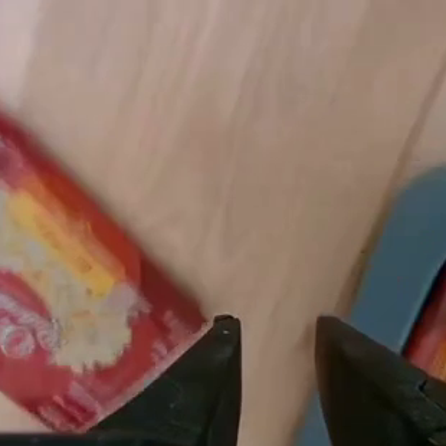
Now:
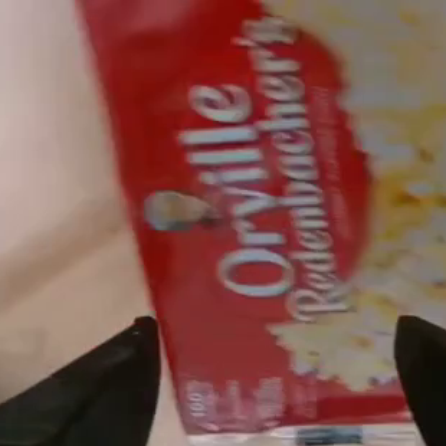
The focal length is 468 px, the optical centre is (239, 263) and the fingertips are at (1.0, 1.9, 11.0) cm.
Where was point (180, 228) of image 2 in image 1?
out of view
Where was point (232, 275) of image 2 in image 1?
[9, 349]
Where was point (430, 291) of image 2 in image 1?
[88, 298]
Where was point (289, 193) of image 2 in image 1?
out of view
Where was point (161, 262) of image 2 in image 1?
out of view
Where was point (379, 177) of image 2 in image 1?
[18, 272]
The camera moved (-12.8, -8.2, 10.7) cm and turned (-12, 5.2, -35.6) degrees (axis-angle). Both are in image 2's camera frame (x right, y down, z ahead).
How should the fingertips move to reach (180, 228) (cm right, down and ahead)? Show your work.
In image 1: out of view, so can't triangulate
Depth ≈ 10.6 cm
Right of the camera = (x − centre x) × depth / focal length = (180 − 239) × 10.6 / 468 = -1.3 cm
Down from the camera = (y − centre y) × depth / focal length = (228 − 263) × 10.6 / 468 = -0.8 cm
Offset = (right, down, depth) − fingertips = (-1.3, -0.8, 10.6) − (1.0, 1.9, 11.0) = (-2.3, -2.7, -0.4) cm
Would the fingertips close on that exact spot? no
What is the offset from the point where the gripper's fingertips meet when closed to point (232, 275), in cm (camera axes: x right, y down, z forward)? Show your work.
In image 1: (9, 349)
Lens distortion: small
With the camera's turn undone = (9, 349) rotated by (12, -5.2, 35.6) degrees = (-25, 85)
Disparity in x = -25 − 232 = -257 px
Pixels from centre = -25 − 239 = -264 px
Depth = (focal length × move right − pixels from centre × move ahead) / disparity = (468 × (-12.8) − (-264) × 10.7) / (-257) = (-5990.4 − (-2824.8)) / (-257) = -3165.6 / (-257) = 12.3 cm
Right of the camera = (x − centre x) × depth / focal length = (232 − 239) × 12.3 / 468 = -0.2 cm
Down from the camera = (y − centre y) × depth / focal length = (275 − 263) × 12.3 / 468 = 0.3 cm
Offset = (right, down, depth) − fingertips = (-0.2, 0.3, 12.3) − (1.0, 1.9, 11.0) = (-1.2, -1.6, 1.3) cm
Would the fingertips close on that exact spot? no
